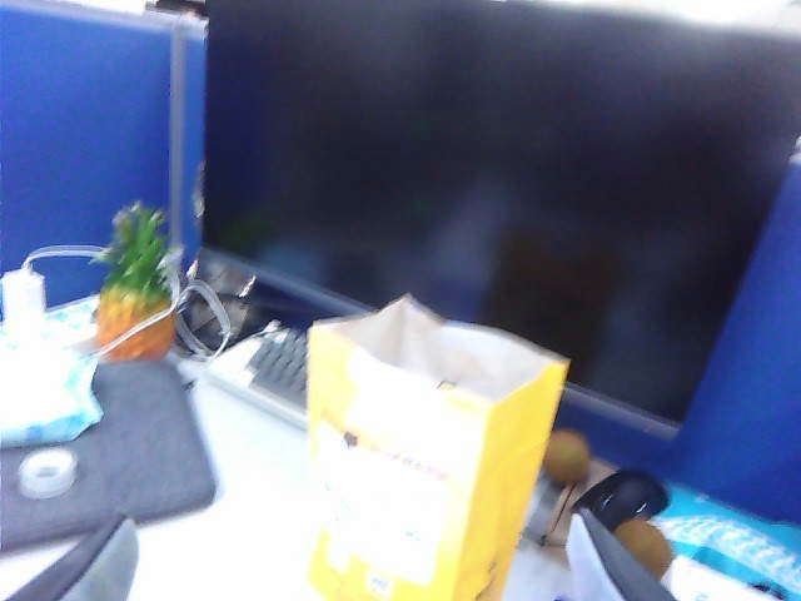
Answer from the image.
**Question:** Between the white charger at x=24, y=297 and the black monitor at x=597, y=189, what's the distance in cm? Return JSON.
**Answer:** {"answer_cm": 72.9}

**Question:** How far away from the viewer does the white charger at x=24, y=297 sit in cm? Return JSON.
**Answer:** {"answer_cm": 75.8}

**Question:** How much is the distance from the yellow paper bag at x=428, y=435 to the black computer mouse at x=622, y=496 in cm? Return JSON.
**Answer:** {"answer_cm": 34.8}

